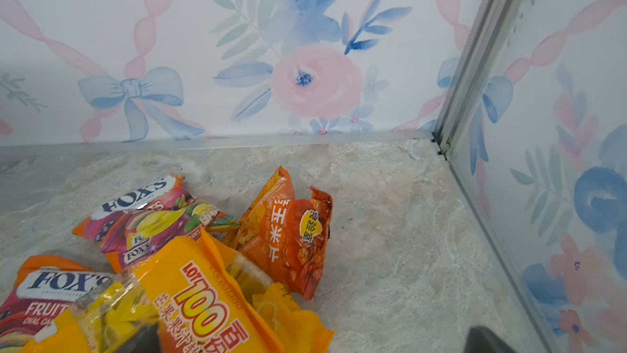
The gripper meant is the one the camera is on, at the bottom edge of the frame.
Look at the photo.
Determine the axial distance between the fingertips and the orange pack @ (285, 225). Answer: ~205 mm.
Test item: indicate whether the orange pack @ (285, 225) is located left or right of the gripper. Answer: Left.
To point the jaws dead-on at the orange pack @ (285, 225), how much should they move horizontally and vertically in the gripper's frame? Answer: Left: 25 mm; down: 116 mm.
